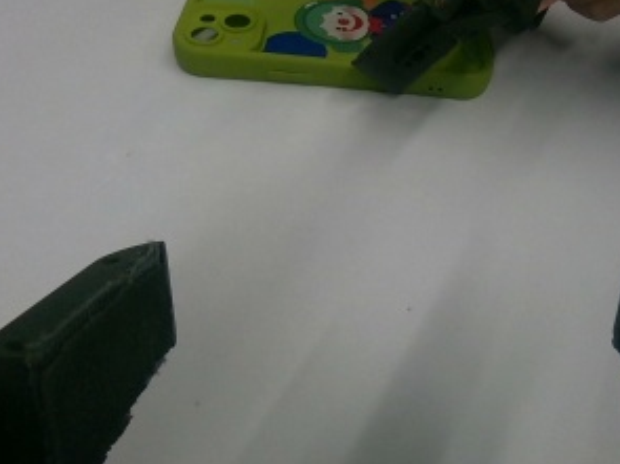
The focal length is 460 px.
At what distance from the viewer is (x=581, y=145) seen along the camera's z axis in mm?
198

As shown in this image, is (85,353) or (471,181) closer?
(85,353)

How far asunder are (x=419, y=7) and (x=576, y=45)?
12.4 centimetres

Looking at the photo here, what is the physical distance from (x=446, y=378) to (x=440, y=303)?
0.086 feet

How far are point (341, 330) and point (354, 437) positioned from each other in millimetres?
33

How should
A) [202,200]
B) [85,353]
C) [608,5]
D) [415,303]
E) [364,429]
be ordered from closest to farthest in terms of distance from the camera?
[85,353], [364,429], [415,303], [202,200], [608,5]

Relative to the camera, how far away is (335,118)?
0.203 meters

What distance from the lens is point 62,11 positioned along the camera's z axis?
23.9cm

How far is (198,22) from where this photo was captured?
0.717 ft

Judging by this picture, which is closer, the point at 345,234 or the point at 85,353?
the point at 85,353

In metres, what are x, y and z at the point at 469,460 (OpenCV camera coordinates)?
(0.047, 0.067, 0.129)

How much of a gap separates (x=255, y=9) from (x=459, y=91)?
0.108m

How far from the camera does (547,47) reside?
0.778 feet

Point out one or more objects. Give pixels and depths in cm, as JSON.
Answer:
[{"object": "case", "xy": [328, 40], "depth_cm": 21.7}]

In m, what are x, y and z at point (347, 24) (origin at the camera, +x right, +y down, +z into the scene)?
(0.019, -0.103, 0.224)

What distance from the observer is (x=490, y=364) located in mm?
145

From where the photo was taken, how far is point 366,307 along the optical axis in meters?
0.155

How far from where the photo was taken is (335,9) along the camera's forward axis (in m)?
0.232
